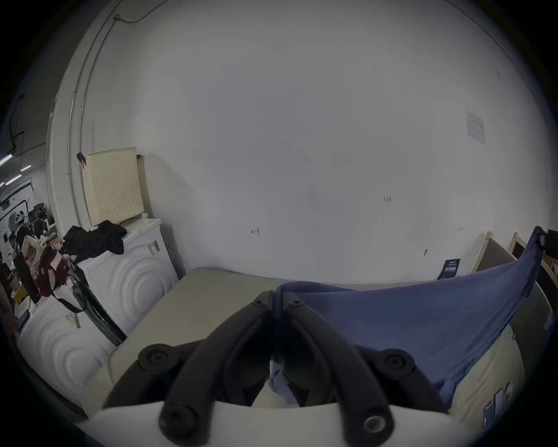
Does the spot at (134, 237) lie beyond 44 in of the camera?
nope
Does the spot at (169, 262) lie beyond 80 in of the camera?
nope
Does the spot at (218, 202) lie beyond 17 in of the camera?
yep
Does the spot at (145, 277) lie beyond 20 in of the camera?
yep
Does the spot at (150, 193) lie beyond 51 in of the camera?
nope
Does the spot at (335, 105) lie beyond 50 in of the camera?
nope
